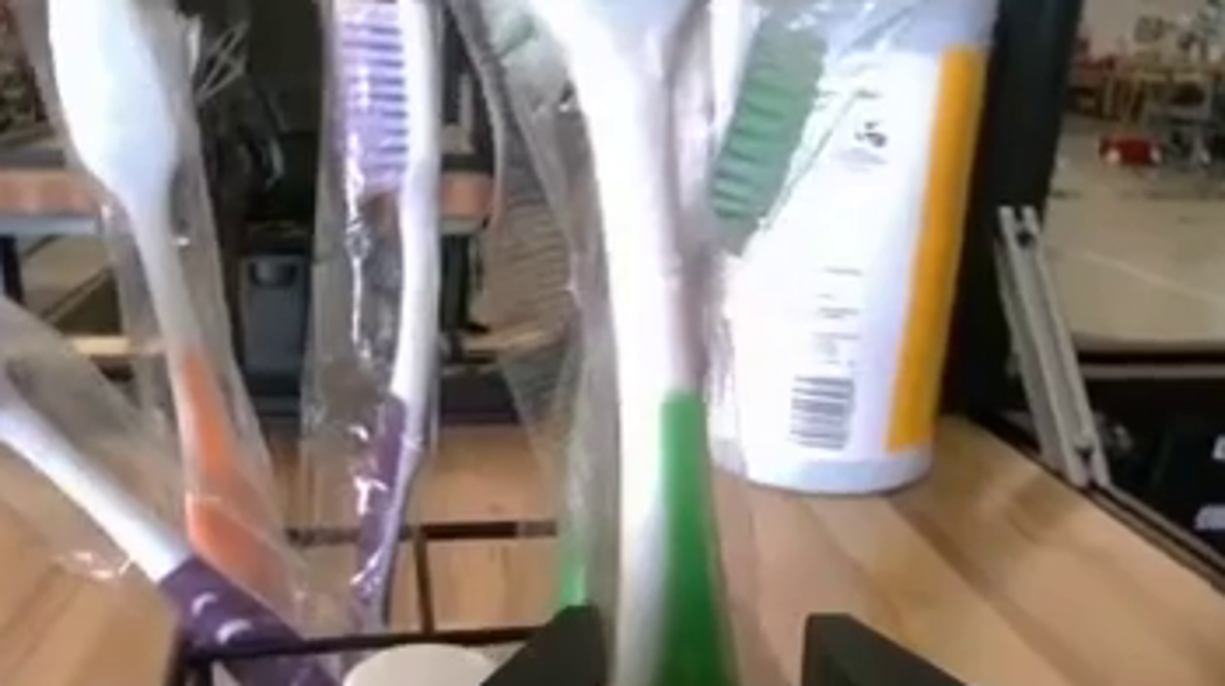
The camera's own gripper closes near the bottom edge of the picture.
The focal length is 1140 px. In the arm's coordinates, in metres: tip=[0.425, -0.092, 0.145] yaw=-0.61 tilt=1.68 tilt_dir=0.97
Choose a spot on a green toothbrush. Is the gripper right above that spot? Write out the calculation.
Green toothbrush: at (659, 600)
Spot straight below the gripper: (707, 679)
Error right in the picture: about -0.005 m
Error up in the picture: about -0.007 m, after correcting for the viewing angle (in raw pixels, the point is above the landing spot)
Picture right, in the arm's axes = (cos(yaw), sin(yaw)) = (cos(-0.61), sin(-0.61)) = (0.820, -0.573)
Picture up, in the arm's axes = (-sin(yaw), cos(yaw)) = (0.573, 0.820)
Move = error right * picture right + error up * picture up = -0.005 * (0.820, -0.573) + (-0.007) * (0.573, 0.820) = (-0.008, -0.003) m
Goal = tip + move = (0.425, -0.092) + (-0.008, -0.003) = (0.417, -0.095) m
Length of the move = sqrt((-0.008)^2 + (-0.003)^2) = 0.009 m
Lined up (within 0.02 m)? 0.009 < 0.02, so yes
